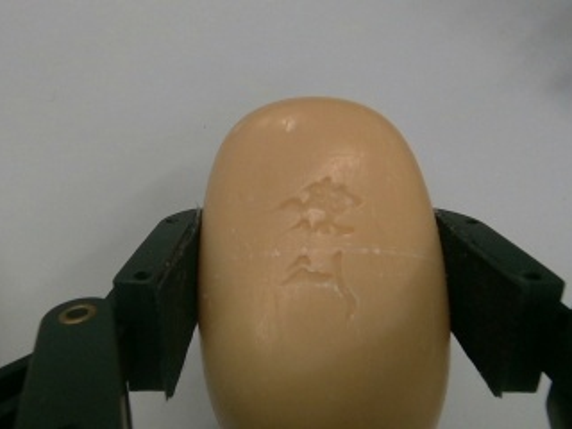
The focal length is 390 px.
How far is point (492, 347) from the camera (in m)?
0.073
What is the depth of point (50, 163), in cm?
17.7
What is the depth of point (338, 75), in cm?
20.7
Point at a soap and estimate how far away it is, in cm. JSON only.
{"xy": [324, 308], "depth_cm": 7.3}
